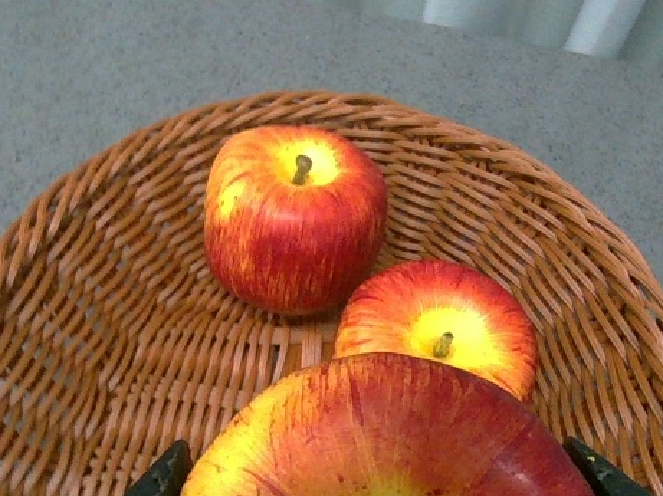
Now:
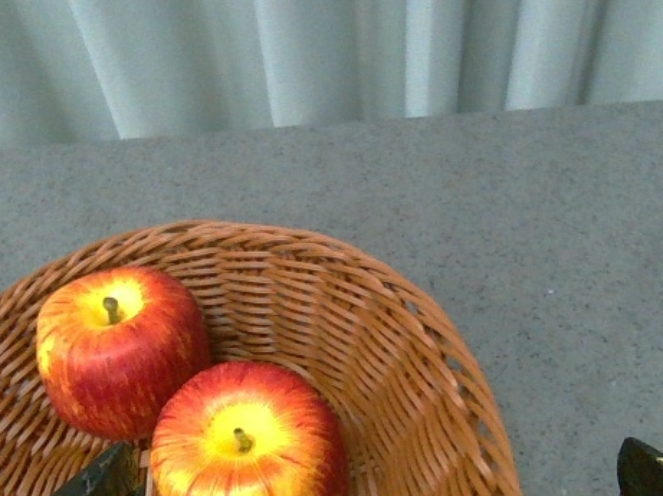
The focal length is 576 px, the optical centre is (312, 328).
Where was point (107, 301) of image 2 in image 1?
[301, 159]
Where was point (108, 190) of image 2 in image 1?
[239, 43]
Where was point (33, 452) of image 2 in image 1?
[160, 299]
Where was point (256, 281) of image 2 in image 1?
[429, 180]
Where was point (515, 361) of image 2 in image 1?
hidden
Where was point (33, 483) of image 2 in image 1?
[156, 332]
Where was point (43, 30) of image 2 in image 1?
out of view
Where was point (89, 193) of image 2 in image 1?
[219, 41]
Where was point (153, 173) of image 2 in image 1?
[289, 37]
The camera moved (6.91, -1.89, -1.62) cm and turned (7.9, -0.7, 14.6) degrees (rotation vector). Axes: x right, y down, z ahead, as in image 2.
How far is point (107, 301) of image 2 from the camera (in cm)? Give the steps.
In image 1: (301, 159)
Lens distortion: small
Without the rotation = (301, 159) rotated by (-7.9, 0.7, -14.6) degrees = (277, 249)
Shift in x = 277 - 107 = 170 px
Pixels from centre = 277 - 312 = -35 px
Depth = (focal length · move right - pixels from centre · move ahead) / shift = (576 · 6.91 - (-35) · (-1.62)) / 170 = (3980.16 - 56.7) / 170 = 3923.46 / 170 = 23.1 cm
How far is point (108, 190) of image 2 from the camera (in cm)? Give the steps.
In image 1: (239, 43)
Lens distortion: small
Without the rotation = (239, 43) rotated by (-7.9, 0.7, -14.6) degrees = (194, 160)
Shift in x = 194 - 108 = 86 px
Pixels from centre = 194 - 312 = -118 px
Depth = (focal length · move right - pixels from centre · move ahead) / shift = (576 · 6.91 - (-118) · (-1.62)) / 86 = (3980.16 - 191.16) / 86 = 3789 / 86 = 44.1 cm
